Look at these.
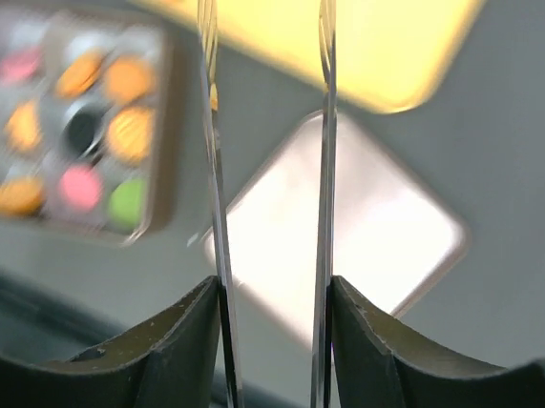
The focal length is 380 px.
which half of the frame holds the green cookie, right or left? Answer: Left.
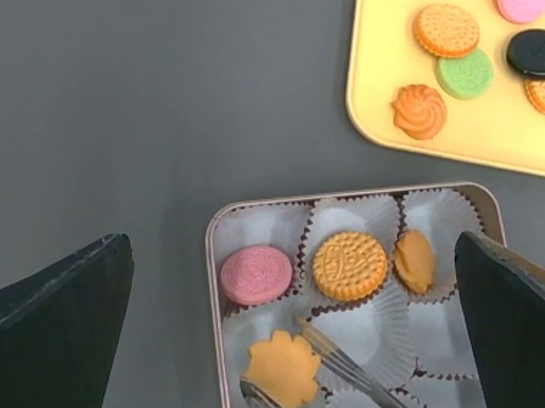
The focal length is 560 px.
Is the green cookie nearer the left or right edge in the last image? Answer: Right.
